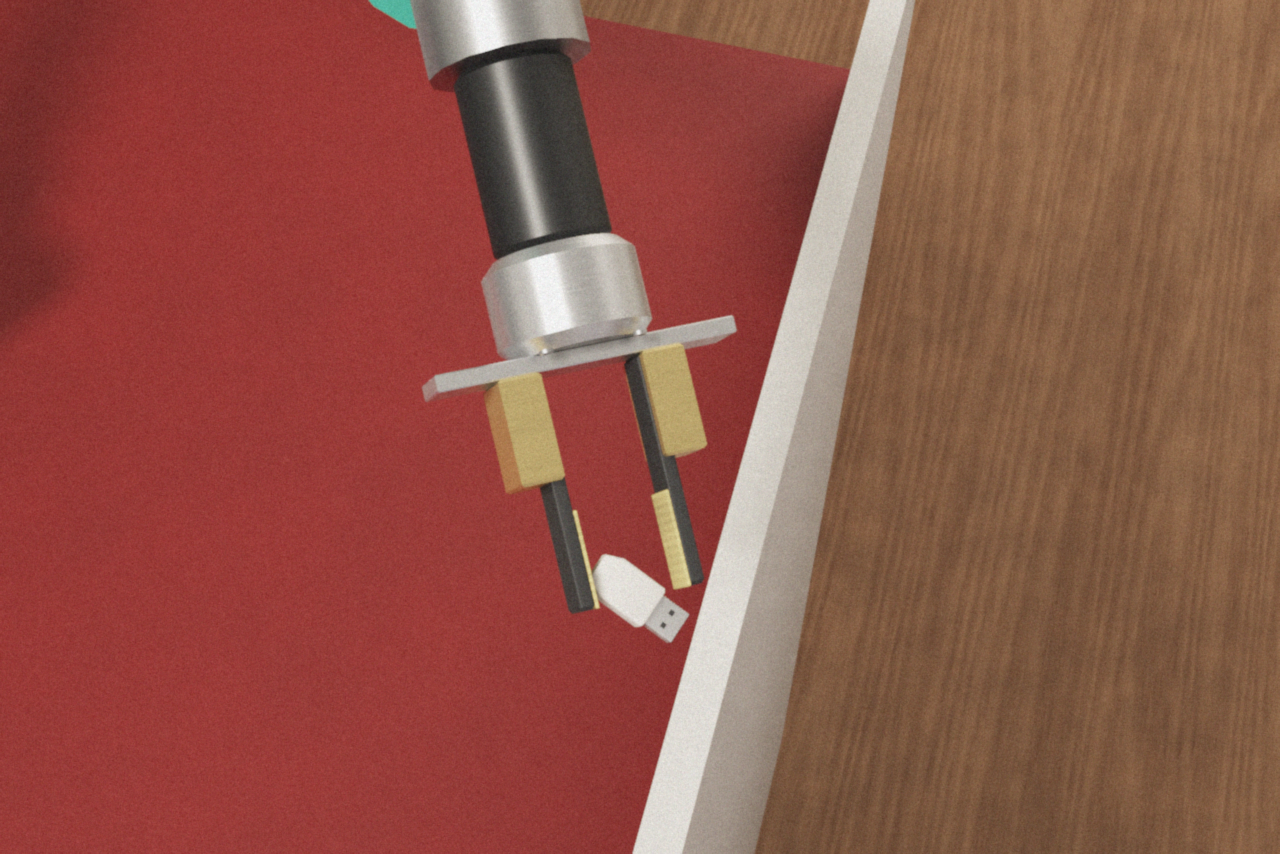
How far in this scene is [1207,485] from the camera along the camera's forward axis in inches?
92.75

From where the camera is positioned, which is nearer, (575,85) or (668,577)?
(575,85)

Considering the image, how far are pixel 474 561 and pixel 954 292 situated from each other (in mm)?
1415

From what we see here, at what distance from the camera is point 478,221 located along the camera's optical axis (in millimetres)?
1338

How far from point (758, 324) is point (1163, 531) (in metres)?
1.141

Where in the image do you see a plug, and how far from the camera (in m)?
(636, 597), 0.756 m

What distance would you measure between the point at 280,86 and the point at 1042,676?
112.3 centimetres

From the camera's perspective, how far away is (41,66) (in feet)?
4.610

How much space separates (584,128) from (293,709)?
0.468 metres

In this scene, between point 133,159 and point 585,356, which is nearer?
point 585,356

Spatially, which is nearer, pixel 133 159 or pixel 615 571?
pixel 615 571

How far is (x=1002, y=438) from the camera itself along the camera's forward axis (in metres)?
2.384

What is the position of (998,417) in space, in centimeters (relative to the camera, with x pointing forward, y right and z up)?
(240.1, 39.2, 1.0)

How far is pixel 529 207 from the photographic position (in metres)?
0.749

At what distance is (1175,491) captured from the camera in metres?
2.349

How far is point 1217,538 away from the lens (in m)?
2.314

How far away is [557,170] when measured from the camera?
0.751 m

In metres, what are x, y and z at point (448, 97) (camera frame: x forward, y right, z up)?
(1.402, -0.122, 0.211)
